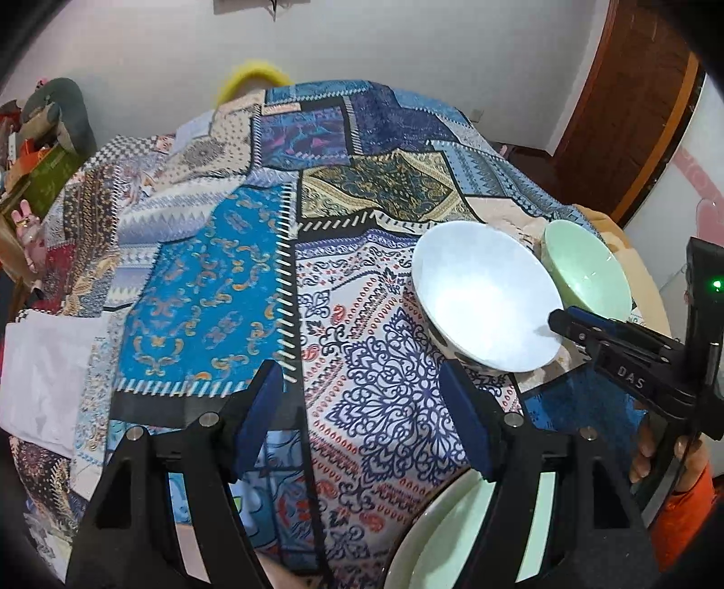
Query: Of the two, the spot at column 588, row 206 and the spot at column 412, row 457, which one is farther back?
Result: the spot at column 588, row 206
Query: I'm trying to tell which is farther from the camera, the spot at column 364, row 223 or the spot at column 334, row 131.
Result: the spot at column 334, row 131
Query: The spot at column 412, row 457 to the spot at column 497, row 110, how far?
Result: roughly 75 inches
